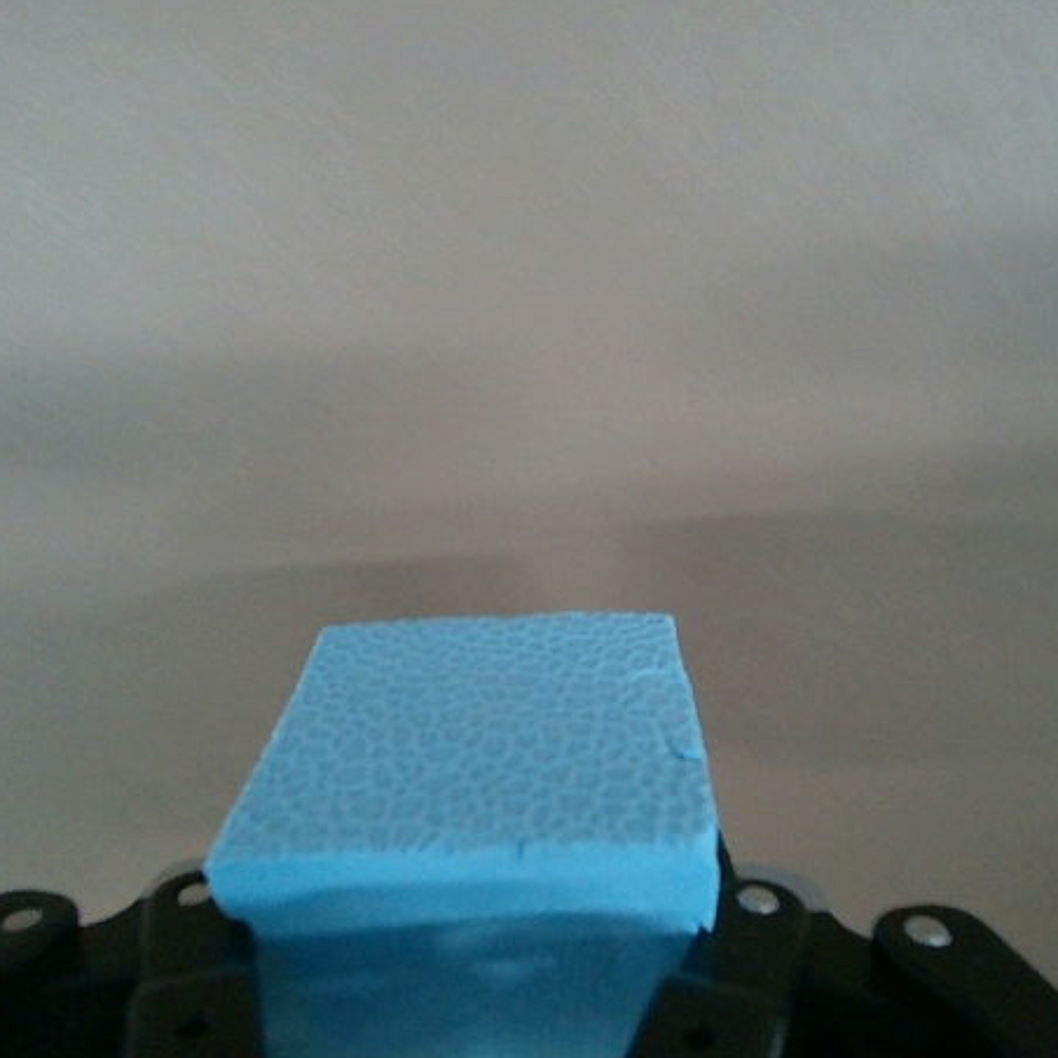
More than 100 millimeters wide: is that true of the blue block at (462, 766)? (Y/N)
N

